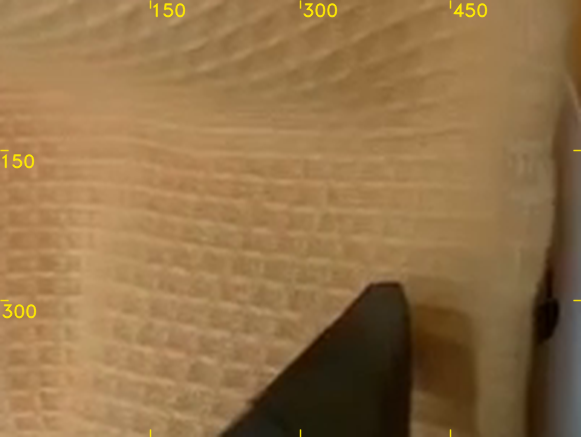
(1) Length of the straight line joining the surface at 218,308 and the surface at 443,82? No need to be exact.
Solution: About 4 centimeters.
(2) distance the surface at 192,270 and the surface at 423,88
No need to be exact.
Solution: About 4 centimeters.
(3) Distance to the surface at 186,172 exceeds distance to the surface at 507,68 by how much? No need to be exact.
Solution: About 4 centimeters.
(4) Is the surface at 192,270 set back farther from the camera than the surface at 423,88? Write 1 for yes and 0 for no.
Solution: 1
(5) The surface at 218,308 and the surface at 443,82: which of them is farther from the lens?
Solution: The surface at 218,308.
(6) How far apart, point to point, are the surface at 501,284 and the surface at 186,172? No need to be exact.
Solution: About 5 centimeters.
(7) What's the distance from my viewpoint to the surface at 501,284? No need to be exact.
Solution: About 9 centimeters.
